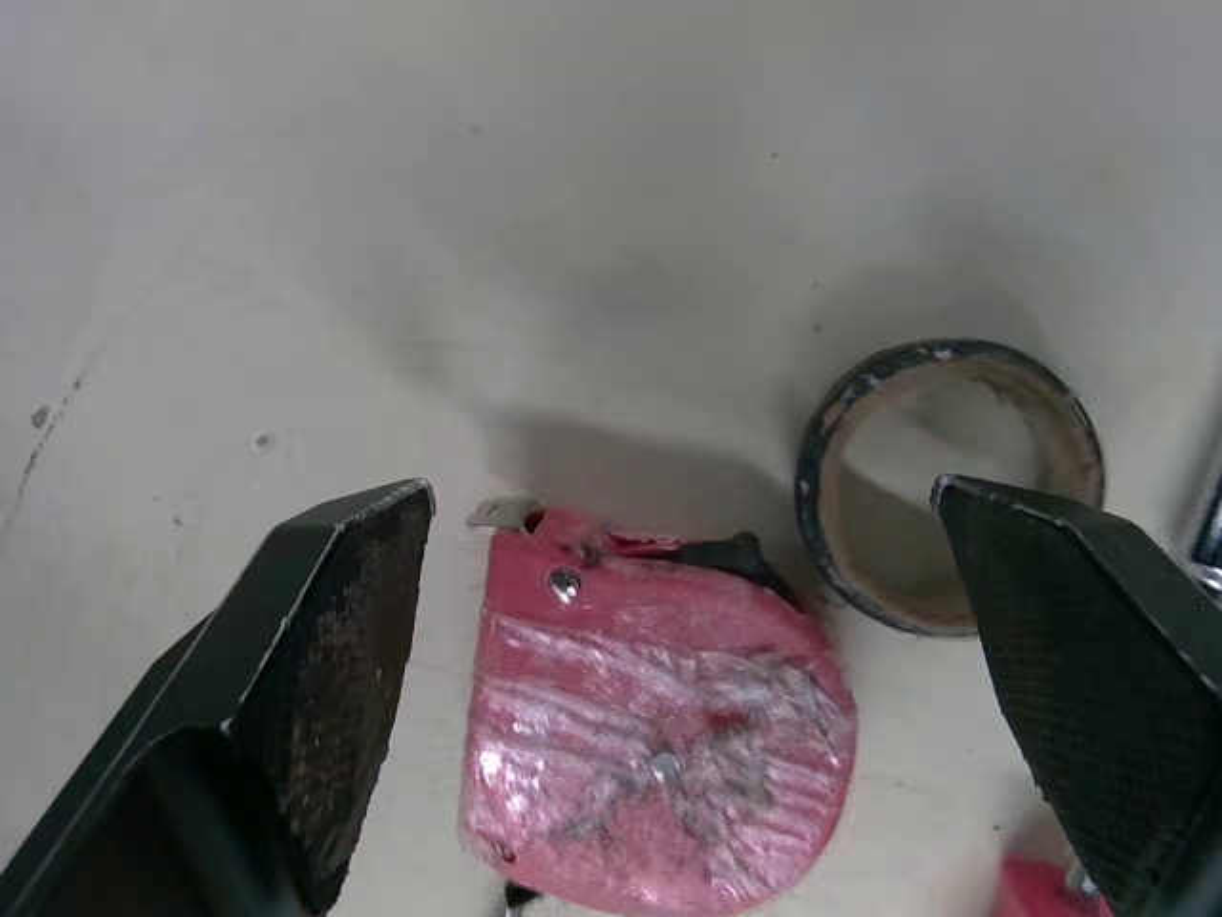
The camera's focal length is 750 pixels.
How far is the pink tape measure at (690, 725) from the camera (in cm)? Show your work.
True size ≈ 5.3 cm
Opposite edges: (472, 696), (856, 747)
Size in pixels = √((856 − 472)² + (747 − 696)²) = 387 px
Depth = focal length × true size ÷ size in pixels = 750 × 5.3 ÷ 387 = 10.3 cm
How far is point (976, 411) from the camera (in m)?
0.112
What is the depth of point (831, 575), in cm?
11.3
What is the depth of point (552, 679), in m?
0.104
